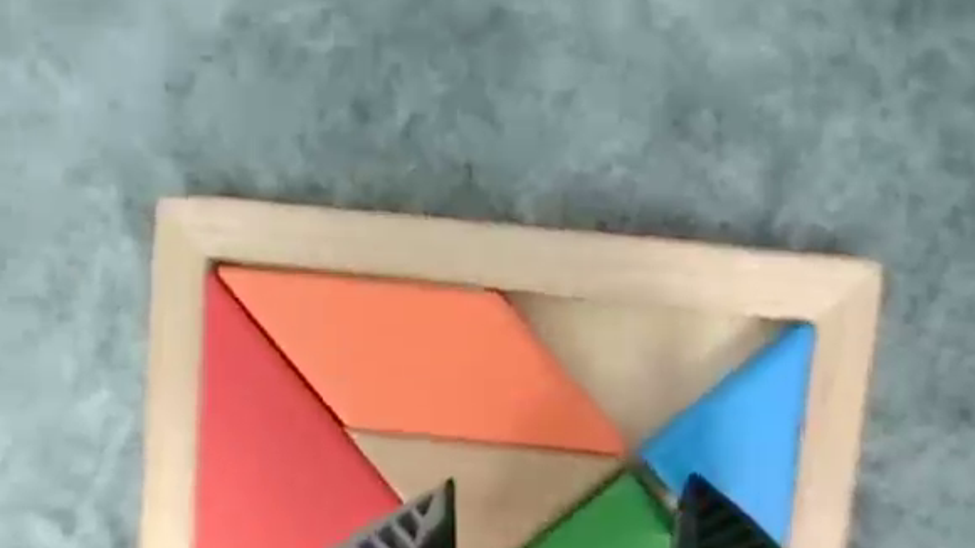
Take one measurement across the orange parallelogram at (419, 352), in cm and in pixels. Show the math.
True size ≈ 2.8 cm
Edges: (411, 434), (427, 284)
Size in pixels = √((427 - 411)² + (434 - 284)²) = 151 px
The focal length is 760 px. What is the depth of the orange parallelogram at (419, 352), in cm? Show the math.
Distance from the camera = focal length · true size / size in pixels = 760 · 2.8 / 151 = 14.1 cm
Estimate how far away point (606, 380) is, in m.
0.143
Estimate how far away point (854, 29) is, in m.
0.129
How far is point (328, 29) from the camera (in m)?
0.134
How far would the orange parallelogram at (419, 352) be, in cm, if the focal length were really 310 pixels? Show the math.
Distance from the camera = focal length · true size / size in pixels = 310 · 2.8 / 151 = 5.7 cm
